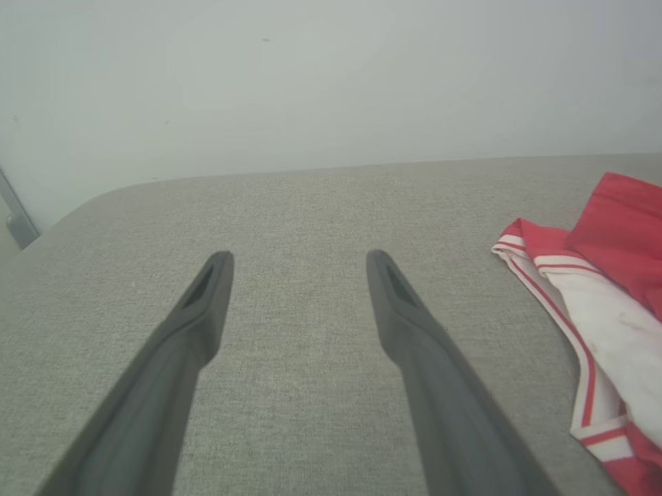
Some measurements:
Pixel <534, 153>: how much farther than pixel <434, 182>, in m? 0.238 meters
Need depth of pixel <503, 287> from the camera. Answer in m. 0.255 meters
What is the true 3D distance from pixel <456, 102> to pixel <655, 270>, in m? 0.477 meters
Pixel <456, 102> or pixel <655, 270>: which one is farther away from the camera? Pixel <456, 102>
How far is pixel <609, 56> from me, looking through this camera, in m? 0.549 meters
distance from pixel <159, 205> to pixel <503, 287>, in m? 0.388 meters
